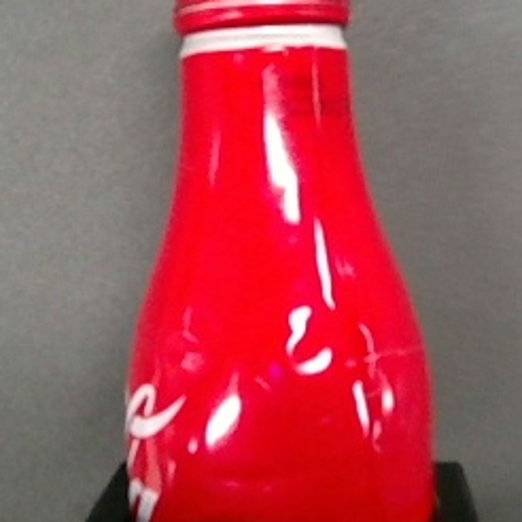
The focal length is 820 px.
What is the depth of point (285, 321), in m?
0.11
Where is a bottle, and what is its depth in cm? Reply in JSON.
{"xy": [276, 402], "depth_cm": 11.0}
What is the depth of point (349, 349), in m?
0.11
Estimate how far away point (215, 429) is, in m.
0.11
